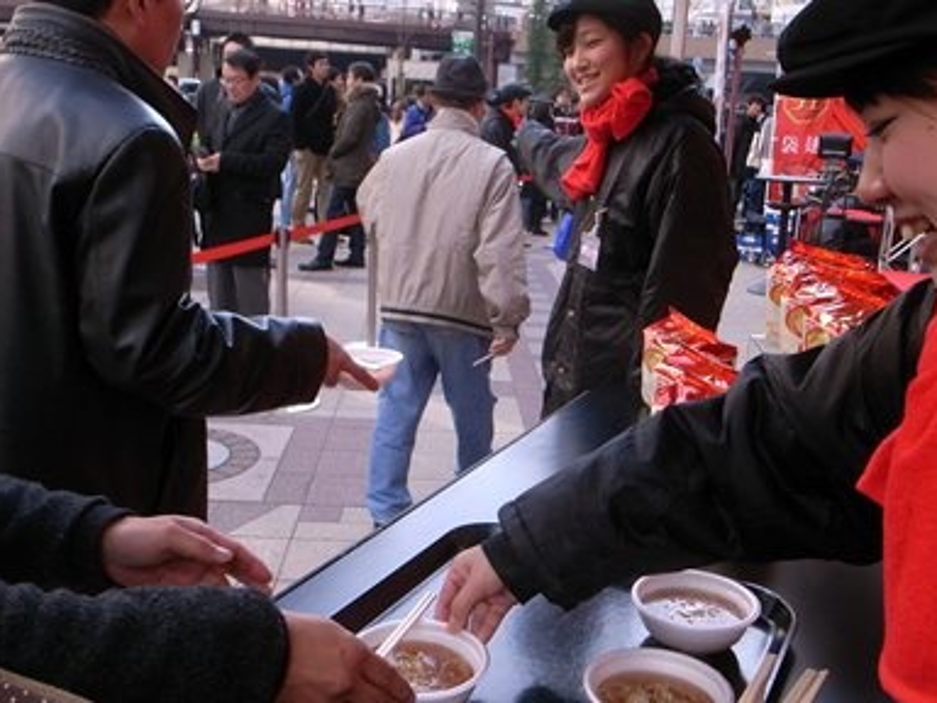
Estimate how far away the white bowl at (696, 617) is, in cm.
150.8
